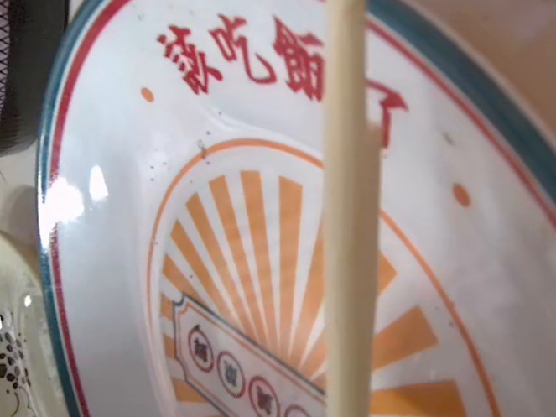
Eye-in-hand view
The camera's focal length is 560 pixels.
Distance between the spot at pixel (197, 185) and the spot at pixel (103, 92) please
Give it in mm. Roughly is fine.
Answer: About 33 mm, straight-line.
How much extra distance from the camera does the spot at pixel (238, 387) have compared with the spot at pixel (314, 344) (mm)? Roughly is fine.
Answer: Just about 29 mm.
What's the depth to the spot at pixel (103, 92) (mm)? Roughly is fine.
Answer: I'd estimate 154 mm.
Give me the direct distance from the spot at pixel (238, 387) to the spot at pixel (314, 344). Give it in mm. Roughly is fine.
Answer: Roughly 39 mm.
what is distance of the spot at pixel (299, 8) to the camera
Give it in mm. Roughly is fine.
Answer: About 91 mm.
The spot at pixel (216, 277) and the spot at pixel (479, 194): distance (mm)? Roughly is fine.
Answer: Approximately 91 mm.
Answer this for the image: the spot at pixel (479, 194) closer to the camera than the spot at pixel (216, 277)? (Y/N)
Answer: Y.
